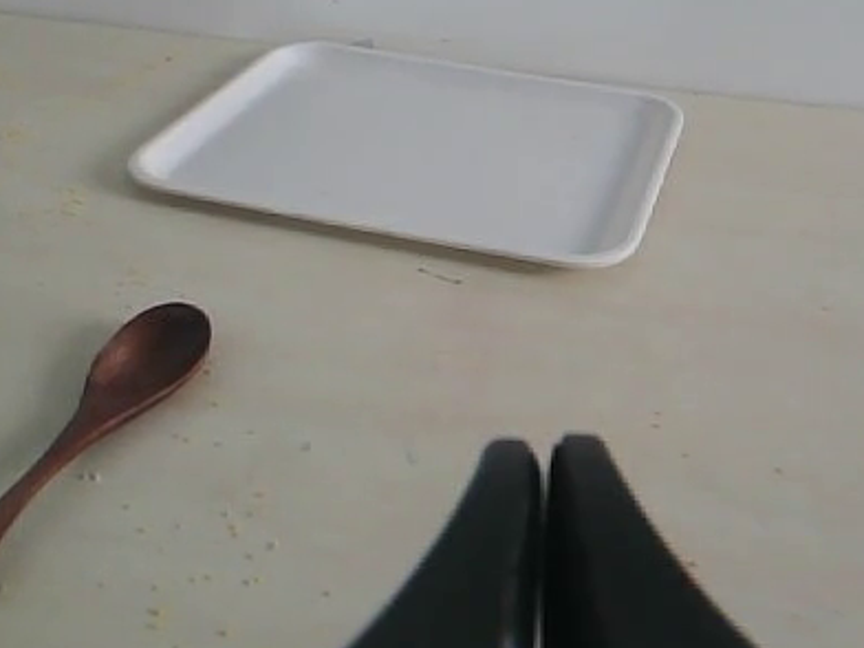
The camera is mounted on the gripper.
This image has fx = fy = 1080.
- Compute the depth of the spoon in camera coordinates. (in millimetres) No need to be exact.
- 421 millimeters
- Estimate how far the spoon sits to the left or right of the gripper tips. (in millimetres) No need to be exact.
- Left 149 millimeters
